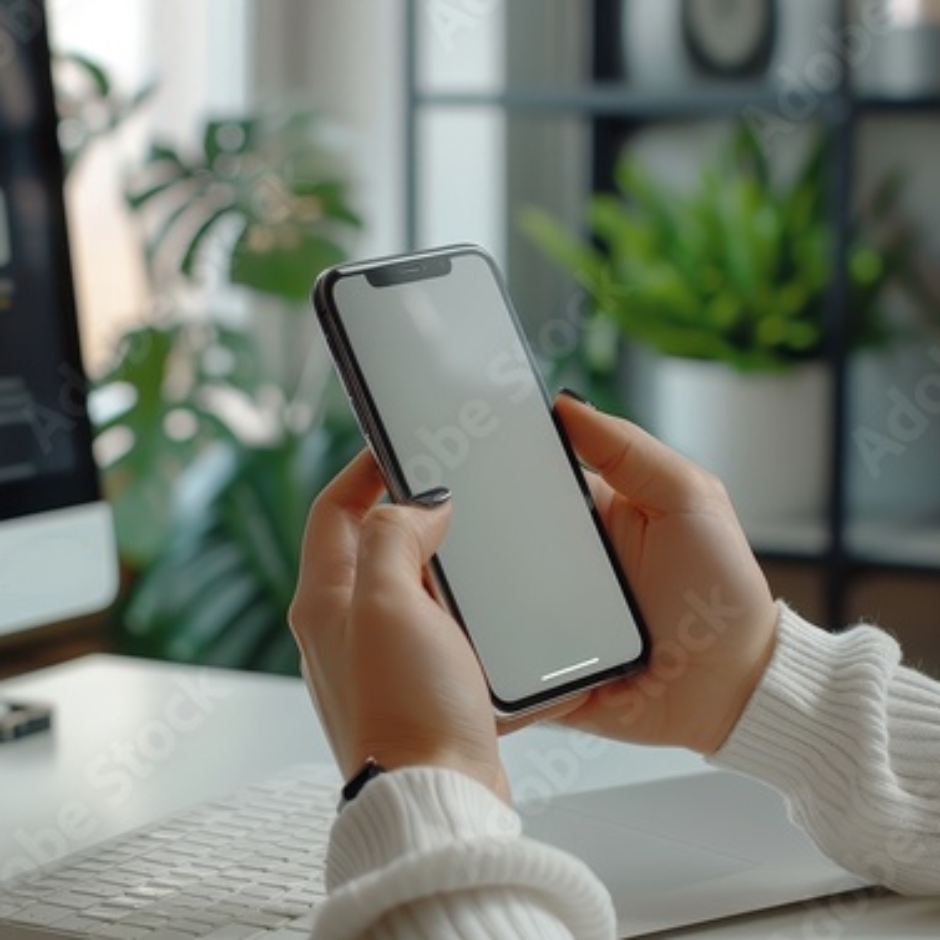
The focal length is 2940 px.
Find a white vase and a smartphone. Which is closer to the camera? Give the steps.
White vase: pixel (741, 427), depth ≈ 204.7 cm
Smartphone: pixel (489, 465), depth ≈ 92.4 cm
Comparison: 92.4 < 204.7
Closer to the camera: smartphone
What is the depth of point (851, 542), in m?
1.995
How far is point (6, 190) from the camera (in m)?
1.112
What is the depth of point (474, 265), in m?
0.948
